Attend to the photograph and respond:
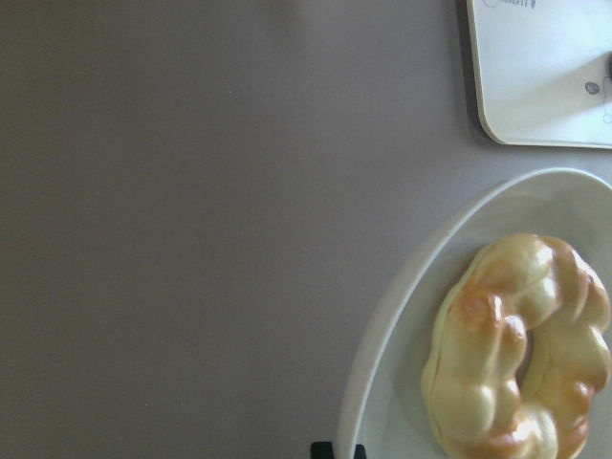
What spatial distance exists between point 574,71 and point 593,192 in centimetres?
42.6

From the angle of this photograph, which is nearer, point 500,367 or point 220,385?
point 500,367

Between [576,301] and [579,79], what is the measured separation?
461mm

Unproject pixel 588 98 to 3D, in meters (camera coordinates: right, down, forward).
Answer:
(0.344, -0.164, 0.540)

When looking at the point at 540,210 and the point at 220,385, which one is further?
the point at 220,385

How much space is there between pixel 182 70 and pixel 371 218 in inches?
7.98

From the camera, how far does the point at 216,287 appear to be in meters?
0.345

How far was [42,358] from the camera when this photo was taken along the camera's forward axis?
0.967ft

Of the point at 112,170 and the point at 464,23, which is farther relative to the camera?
the point at 464,23

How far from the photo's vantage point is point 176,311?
13.05 inches

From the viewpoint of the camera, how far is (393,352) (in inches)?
6.73

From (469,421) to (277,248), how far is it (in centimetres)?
22.9

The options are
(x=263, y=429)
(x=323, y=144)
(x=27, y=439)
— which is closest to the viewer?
(x=27, y=439)

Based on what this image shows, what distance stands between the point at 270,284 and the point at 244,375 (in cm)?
7.3

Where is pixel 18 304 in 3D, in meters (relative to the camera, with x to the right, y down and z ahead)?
(-0.190, 0.048, 0.292)

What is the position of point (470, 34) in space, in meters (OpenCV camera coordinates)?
(0.176, -0.211, 0.474)

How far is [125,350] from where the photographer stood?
0.315m

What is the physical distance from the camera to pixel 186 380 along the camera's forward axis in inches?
13.00

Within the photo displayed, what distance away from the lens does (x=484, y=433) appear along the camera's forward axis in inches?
6.45

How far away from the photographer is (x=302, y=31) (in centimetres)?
39.5

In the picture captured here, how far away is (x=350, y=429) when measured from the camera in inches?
5.72

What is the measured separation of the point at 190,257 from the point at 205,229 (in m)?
0.025

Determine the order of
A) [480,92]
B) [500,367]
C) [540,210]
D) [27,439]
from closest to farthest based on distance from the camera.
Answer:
[500,367] → [540,210] → [27,439] → [480,92]
